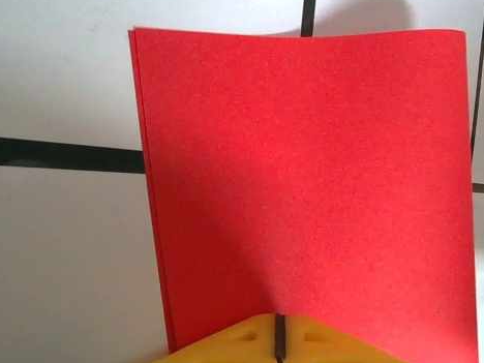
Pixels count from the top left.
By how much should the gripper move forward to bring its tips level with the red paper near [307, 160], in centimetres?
1.8 cm.
